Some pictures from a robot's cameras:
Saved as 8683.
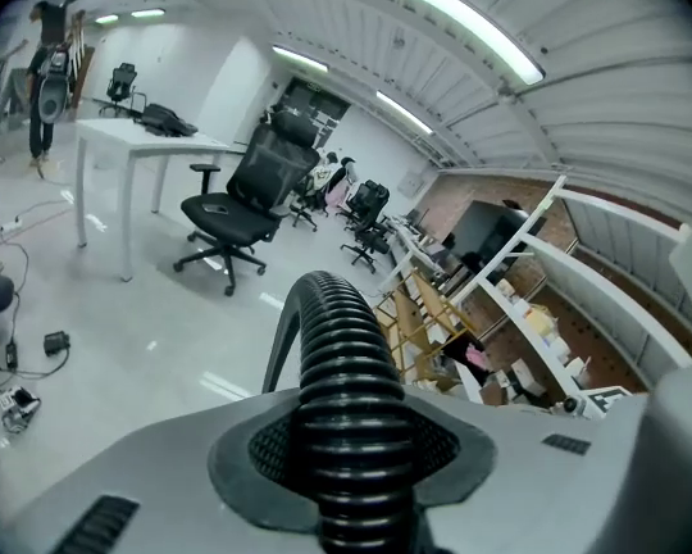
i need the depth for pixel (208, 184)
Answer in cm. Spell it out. One hundred eight centimetres
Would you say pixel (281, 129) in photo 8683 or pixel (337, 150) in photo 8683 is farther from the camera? Pixel (337, 150) in photo 8683
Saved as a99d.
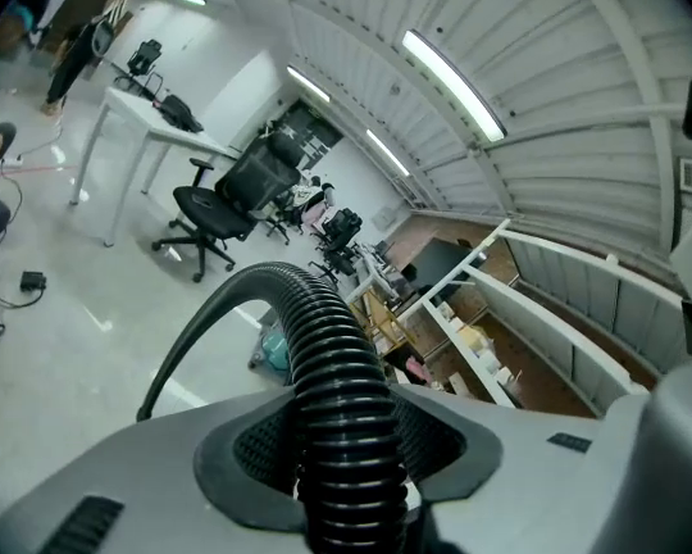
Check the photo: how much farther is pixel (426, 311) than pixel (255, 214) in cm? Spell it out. One hundred nineteen centimetres
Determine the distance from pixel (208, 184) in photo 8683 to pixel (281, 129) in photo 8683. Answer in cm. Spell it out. Sixty-two centimetres
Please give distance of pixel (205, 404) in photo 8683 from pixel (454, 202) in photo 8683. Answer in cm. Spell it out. Four hundred forty centimetres
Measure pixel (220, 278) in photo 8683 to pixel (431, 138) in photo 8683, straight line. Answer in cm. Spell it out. Four hundred ninety-five centimetres
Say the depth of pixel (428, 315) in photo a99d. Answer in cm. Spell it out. Two hundred thirty-two centimetres
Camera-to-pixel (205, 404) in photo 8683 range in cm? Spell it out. Sixty-six centimetres
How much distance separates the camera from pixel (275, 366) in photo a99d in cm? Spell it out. One hundred twelve centimetres
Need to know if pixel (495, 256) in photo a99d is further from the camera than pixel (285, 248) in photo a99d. Nope
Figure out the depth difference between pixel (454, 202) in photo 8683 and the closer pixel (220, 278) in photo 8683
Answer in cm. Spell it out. Two hundred seventeen centimetres
